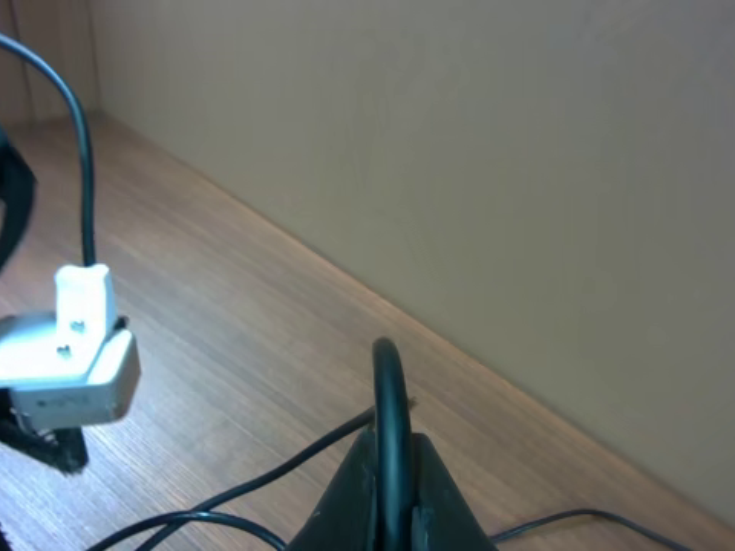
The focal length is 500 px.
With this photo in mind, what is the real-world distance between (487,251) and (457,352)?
0.16 meters

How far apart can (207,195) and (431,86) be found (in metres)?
0.42

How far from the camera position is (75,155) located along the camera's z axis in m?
0.80

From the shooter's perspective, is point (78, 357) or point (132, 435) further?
point (132, 435)

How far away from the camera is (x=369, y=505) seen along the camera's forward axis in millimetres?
66

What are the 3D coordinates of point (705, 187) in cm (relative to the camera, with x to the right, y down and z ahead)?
(30.3, -7.9, 42.6)

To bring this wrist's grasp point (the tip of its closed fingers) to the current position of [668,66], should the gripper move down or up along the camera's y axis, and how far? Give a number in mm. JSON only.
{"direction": "up", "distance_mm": 212}

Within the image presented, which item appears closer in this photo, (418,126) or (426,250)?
(418,126)

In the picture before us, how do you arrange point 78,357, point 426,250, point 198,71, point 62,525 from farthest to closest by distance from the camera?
1. point 198,71
2. point 426,250
3. point 62,525
4. point 78,357

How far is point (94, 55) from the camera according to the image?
84.8cm

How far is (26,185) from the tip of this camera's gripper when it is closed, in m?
0.22

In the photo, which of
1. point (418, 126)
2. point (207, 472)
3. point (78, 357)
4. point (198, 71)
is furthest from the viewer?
point (198, 71)

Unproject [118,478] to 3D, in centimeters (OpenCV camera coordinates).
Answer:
(-22.6, 18.5, 46.3)

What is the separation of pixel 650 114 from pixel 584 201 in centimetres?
10.1

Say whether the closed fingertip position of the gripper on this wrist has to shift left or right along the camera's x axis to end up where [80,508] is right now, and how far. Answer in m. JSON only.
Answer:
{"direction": "left", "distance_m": 0.251}

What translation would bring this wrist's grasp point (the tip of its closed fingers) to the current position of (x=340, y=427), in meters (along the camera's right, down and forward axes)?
(-0.034, 0.133, 0.455)

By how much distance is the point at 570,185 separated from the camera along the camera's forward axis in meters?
0.49

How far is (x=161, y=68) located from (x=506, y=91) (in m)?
0.55

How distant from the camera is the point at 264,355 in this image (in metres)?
0.60

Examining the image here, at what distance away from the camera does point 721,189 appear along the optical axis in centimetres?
41.9

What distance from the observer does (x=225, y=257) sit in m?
0.71

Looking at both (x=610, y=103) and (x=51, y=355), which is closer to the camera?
(x=51, y=355)

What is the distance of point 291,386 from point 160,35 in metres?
0.56

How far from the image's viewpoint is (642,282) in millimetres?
496

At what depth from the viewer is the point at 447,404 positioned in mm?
605

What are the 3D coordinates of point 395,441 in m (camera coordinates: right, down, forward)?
(0.005, 0.027, 0.081)

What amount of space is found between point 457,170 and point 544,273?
0.15 meters
